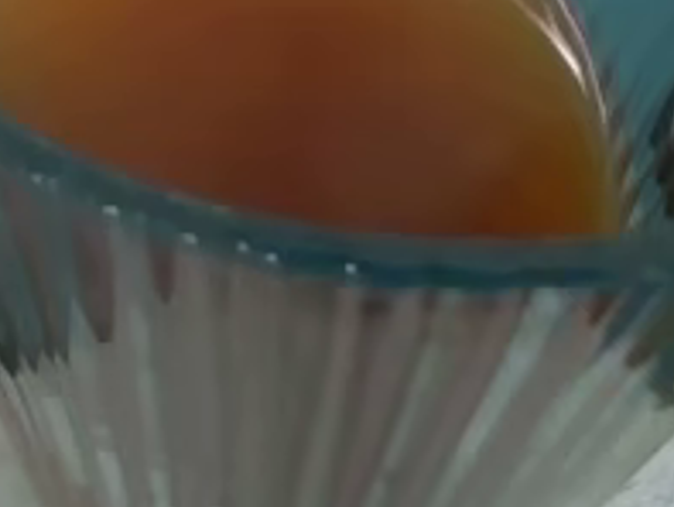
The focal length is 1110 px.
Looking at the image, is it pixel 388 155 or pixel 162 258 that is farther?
pixel 388 155

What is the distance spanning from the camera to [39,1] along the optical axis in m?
0.119

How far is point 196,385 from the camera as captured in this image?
70 millimetres

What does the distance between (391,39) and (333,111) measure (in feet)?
0.040

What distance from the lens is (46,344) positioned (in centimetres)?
7.6

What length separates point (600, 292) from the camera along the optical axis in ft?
0.199

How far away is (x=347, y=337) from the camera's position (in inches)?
2.45

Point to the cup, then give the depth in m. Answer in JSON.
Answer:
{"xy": [306, 447], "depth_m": 0.074}

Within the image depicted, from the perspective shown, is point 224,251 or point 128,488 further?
point 128,488

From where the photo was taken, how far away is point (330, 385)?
0.067 meters

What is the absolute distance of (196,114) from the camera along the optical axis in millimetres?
126

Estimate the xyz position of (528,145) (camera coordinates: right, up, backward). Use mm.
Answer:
(22, 13, -130)

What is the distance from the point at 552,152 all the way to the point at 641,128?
0.010 metres

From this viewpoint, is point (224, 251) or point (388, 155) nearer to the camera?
point (224, 251)

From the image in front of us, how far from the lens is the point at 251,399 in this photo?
0.229 ft

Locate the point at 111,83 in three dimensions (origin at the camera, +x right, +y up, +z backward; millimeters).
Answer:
(-26, 19, -123)
